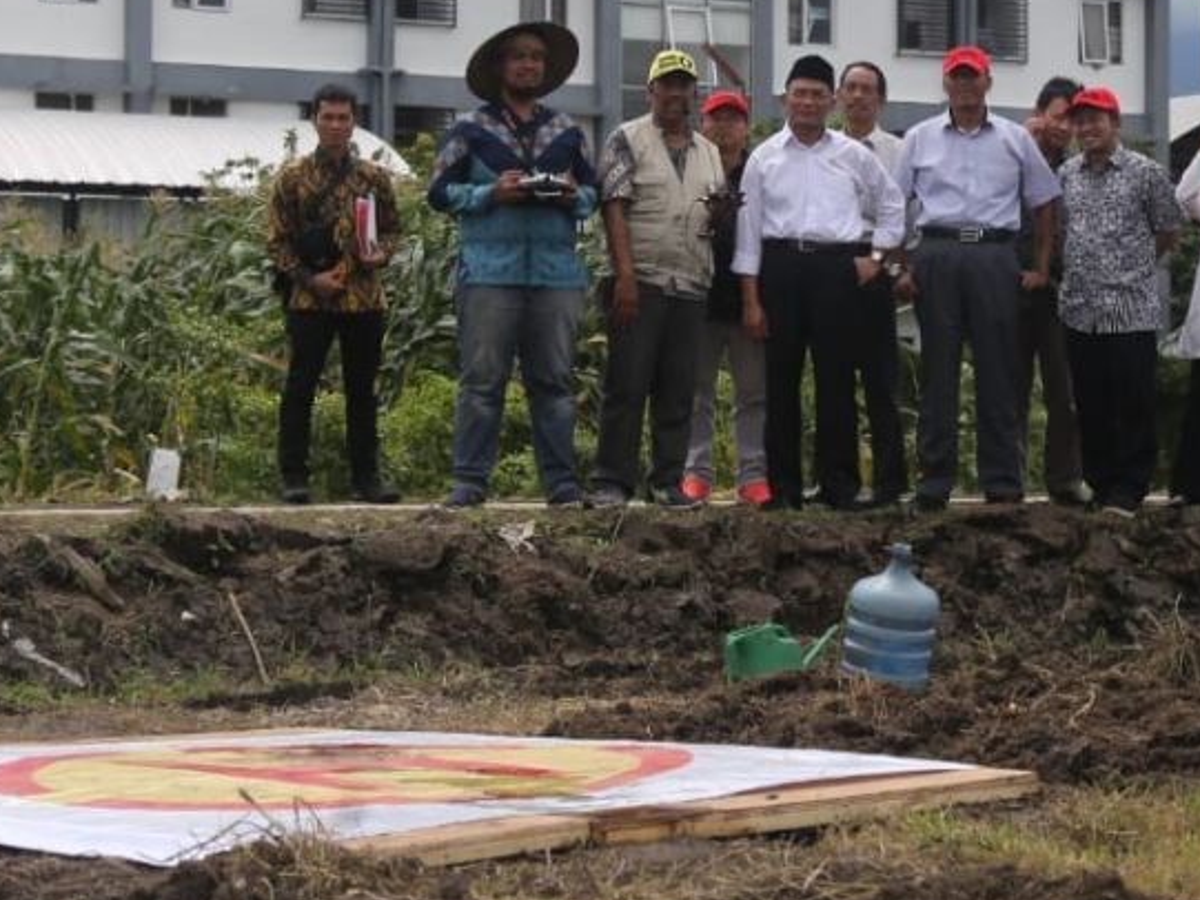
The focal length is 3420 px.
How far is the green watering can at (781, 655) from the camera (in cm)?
1066.4
